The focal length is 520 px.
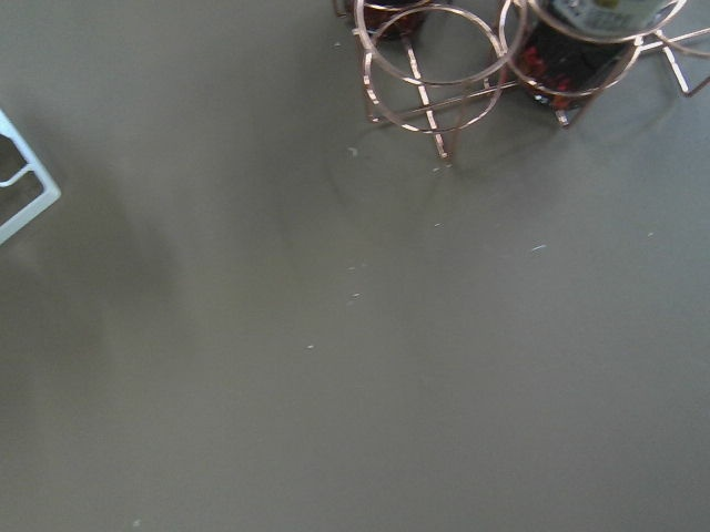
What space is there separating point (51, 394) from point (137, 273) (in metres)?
0.106

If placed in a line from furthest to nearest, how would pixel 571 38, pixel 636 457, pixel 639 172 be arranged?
pixel 639 172 → pixel 636 457 → pixel 571 38

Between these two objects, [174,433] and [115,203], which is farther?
[115,203]

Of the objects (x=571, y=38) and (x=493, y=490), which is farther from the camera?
(x=493, y=490)

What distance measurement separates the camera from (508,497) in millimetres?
339

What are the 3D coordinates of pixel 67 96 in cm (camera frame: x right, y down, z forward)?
(-22.7, -13.6, 40.6)

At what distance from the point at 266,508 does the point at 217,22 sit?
36.4 centimetres

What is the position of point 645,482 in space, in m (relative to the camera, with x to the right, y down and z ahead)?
(0.189, 0.140, 0.335)

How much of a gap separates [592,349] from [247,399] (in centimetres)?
23.9

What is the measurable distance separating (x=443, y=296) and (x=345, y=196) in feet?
0.331

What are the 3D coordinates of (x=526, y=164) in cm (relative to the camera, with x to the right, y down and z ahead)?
(12.3, -7.5, 37.1)

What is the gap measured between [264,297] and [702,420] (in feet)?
1.005

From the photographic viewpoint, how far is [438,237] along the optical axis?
368mm

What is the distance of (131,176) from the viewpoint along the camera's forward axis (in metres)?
0.392

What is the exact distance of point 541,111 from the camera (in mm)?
376

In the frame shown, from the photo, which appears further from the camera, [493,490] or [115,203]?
[115,203]

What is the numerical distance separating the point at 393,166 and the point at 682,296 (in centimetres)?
21.8

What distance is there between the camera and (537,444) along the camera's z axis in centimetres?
34.3

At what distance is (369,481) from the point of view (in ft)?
1.135

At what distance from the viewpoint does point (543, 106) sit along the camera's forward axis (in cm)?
37.6

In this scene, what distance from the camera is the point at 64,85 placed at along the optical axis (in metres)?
0.407

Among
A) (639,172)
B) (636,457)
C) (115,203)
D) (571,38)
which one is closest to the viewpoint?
(571,38)

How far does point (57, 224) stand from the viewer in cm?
39.1
